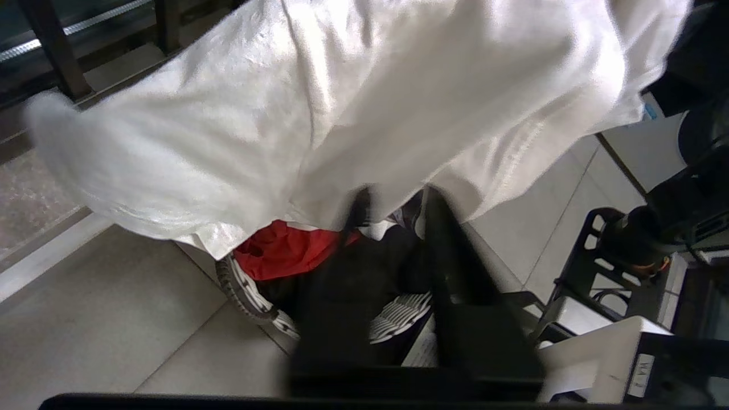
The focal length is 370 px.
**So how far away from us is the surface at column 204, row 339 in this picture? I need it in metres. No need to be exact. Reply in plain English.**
Its depth is about 0.74 metres.

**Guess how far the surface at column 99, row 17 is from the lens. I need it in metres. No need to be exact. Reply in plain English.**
Roughly 0.46 metres.

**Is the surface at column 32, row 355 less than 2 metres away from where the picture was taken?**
yes

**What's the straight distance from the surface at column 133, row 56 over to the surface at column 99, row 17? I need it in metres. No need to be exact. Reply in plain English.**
Close to 0.06 metres.

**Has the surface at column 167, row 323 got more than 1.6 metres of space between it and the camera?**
no

